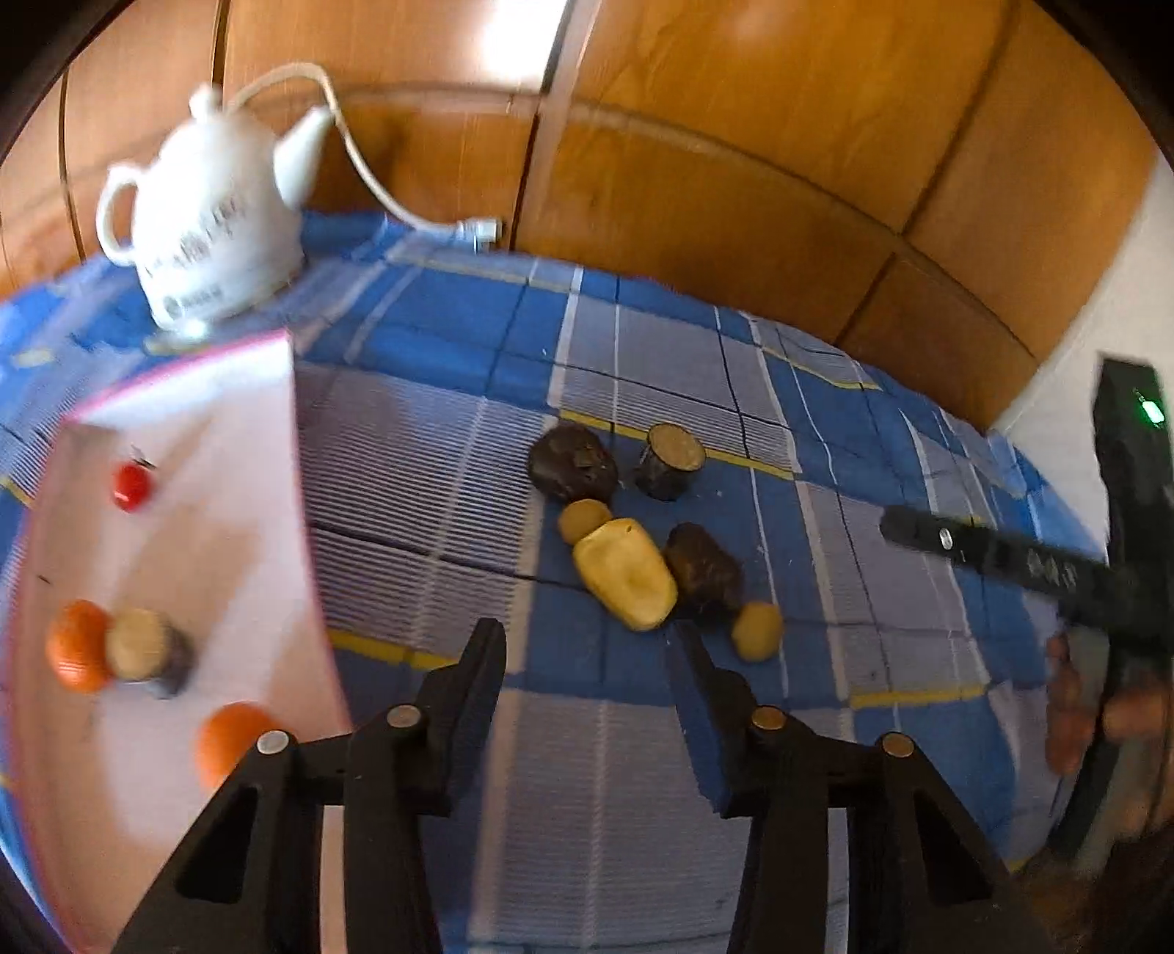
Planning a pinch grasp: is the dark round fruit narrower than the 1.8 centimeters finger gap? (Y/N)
N
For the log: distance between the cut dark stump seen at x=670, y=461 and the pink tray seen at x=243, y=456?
Approx. 22.4 centimeters
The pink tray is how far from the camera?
Approx. 18.2 centimeters
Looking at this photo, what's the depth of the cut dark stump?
Approx. 22.5 centimeters
